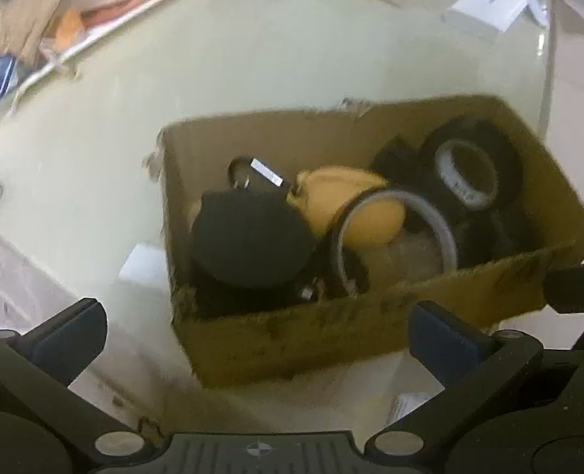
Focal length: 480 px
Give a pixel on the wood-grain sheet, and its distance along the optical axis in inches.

I don't see any wood-grain sheet in this image.

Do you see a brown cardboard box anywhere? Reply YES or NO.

YES

